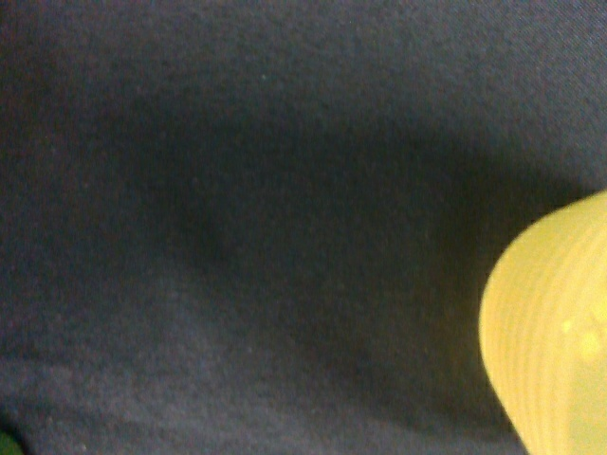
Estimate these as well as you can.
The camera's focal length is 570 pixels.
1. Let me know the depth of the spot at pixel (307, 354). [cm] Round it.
14
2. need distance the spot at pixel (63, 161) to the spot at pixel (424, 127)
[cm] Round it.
9
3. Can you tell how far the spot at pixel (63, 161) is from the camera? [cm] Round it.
14
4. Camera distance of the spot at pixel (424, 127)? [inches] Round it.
5
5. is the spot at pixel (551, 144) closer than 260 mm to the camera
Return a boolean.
True
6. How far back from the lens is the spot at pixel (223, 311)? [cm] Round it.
14
